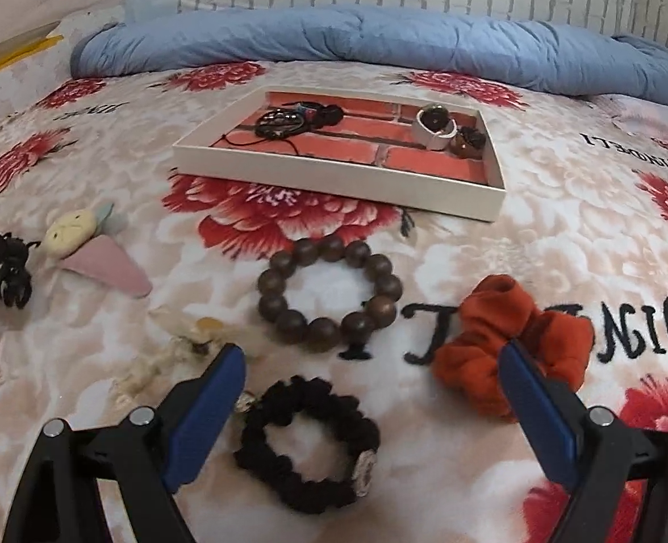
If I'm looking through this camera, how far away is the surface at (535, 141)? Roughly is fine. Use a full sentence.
The z-distance from the camera to the surface at (535, 141) is 41 cm.
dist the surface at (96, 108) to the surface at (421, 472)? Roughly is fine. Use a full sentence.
A straight line from the surface at (96, 108) to the surface at (421, 472) would be 85 cm long.
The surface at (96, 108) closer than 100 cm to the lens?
Yes.
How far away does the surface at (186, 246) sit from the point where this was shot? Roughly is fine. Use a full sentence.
The distance from the camera to the surface at (186, 246) is 26 cm.
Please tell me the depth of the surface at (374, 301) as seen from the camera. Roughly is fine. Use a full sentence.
The surface at (374, 301) is at a depth of 21 cm.
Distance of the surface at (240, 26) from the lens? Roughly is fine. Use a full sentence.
From the look of it, the surface at (240, 26) is 75 cm from the camera.
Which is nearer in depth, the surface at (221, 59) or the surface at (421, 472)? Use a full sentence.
Of the surface at (221, 59) and the surface at (421, 472), nearest the camera position is the surface at (421, 472).
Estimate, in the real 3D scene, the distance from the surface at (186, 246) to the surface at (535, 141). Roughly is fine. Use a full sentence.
The direct distance between the surface at (186, 246) and the surface at (535, 141) works out to 46 cm.
